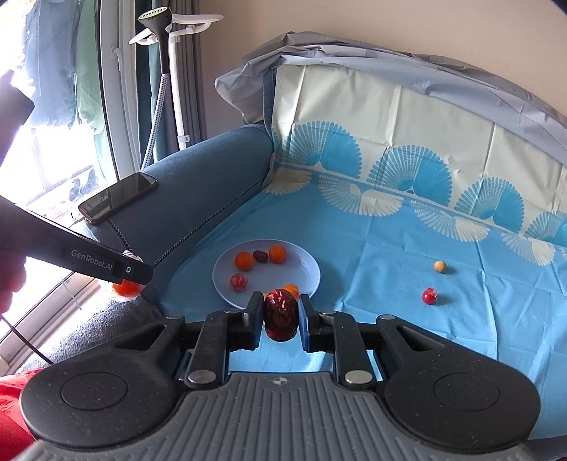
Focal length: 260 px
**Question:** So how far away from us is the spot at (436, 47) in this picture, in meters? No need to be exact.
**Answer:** about 0.61 m

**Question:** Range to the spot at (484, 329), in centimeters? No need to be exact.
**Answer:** about 38 cm

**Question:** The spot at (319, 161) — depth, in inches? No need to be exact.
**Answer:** about 32 in

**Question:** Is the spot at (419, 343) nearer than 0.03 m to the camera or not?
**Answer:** no

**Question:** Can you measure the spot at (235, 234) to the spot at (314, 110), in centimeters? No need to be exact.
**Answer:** about 47 cm

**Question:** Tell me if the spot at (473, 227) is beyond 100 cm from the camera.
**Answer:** no

